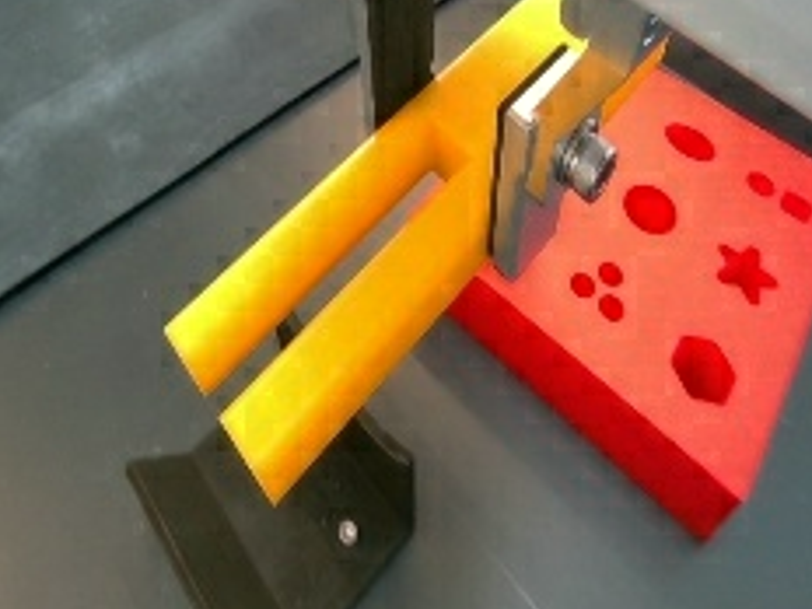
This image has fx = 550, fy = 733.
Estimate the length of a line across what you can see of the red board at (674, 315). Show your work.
Actual span: about 23.3 cm
Edges: (577, 427), (807, 163)
Span in pixels = sqrt((807 - 577)^2 + (427 - 163)^2) = 350 px
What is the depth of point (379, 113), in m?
0.157
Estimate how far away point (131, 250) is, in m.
0.414
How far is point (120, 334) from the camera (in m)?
0.379
